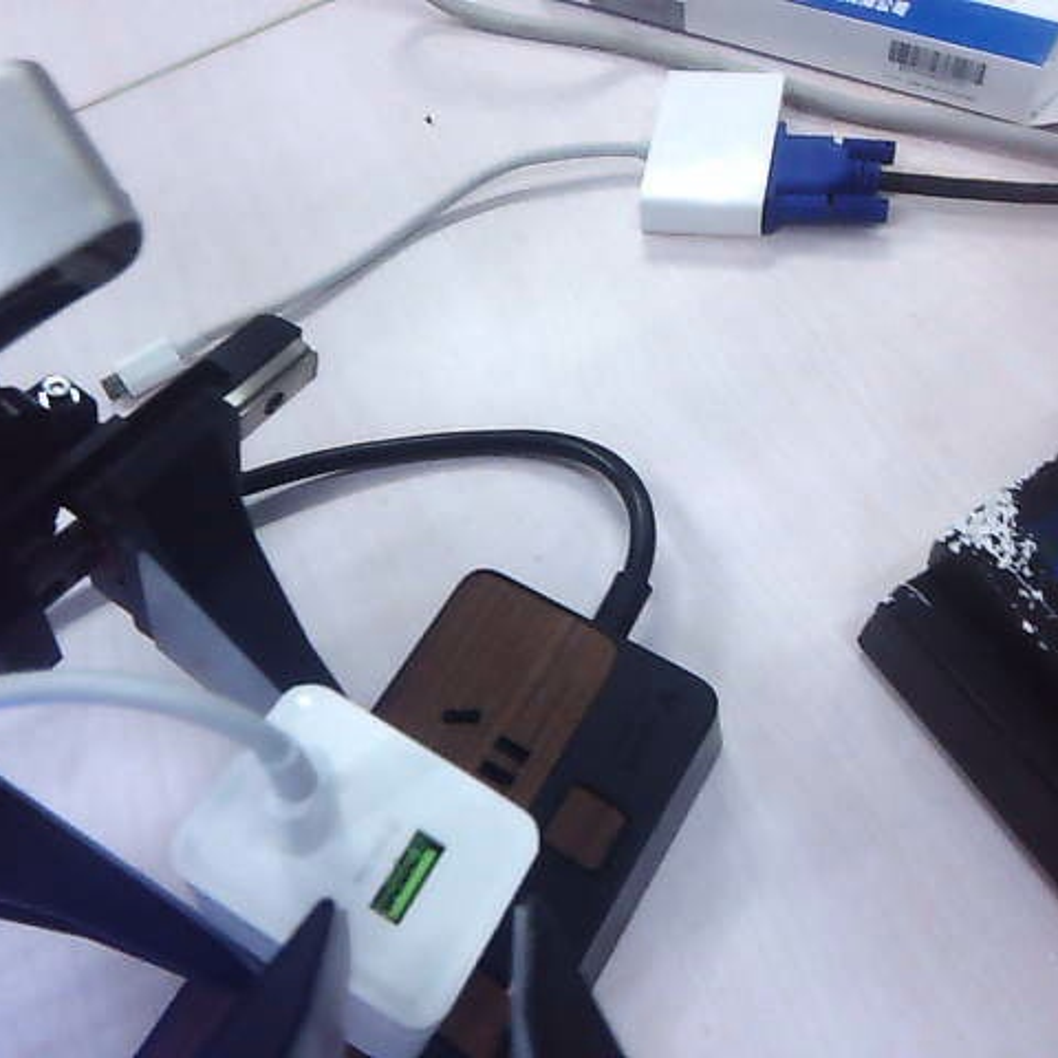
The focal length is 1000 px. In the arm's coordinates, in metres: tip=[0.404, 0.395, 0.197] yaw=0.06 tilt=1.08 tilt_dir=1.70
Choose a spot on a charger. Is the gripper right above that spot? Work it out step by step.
Charger: pixel (360, 884)
Where the gripper would land: (582, 1035)
Error right in the image ≈ -0.025 m
Error up in the image ≈ 0.015 m
Image right, in the arm's axes = (cos(yaw), sin(yaw)) = (cos(0.06), sin(0.06)) = (0.998, 0.060)
Image up, in the arm's axes = (-sin(yaw), cos(yaw)) = (-0.060, 0.998)
Move = error right × image right + error up × image up = -0.025 × (0.998, 0.060) + 0.015 × (-0.060, 0.998) = (-0.026, 0.013) m
New position = tip + move = (0.404, 0.395) + (-0.026, 0.013) = (0.378, 0.408) m
Distance to move = √((-0.026)² + 0.013²) = 0.029 m
Lined up (within 0.02 m)? 0.029 ≥ 0.02, so no
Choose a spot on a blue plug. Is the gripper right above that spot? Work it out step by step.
Blue plug: pixel (818, 179)
Where the gripper would land: (582, 1035)
Error right in the image ≈ 0.079 m
Error up in the image ≈ 0.238 m
Image right, in the arm's axes = (cos(yaw), sin(yaw)) = (cos(0.06), sin(0.06)) = (0.998, 0.060)
Image up, in the arm's axes = (-sin(yaw), cos(yaw)) = (-0.060, 0.998)
Move = error right × image right + error up × image up = 0.079 × (0.998, 0.060) + 0.238 × (-0.060, 0.998) = (0.065, 0.242) m
New position = tip + move = (0.404, 0.395) + (0.065, 0.242) = (0.469, 0.637) m
Distance to move = √(0.065² + 0.242²) = 0.251 m
Lined up (within 0.02 m)? 0.251 ≥ 0.02, so no
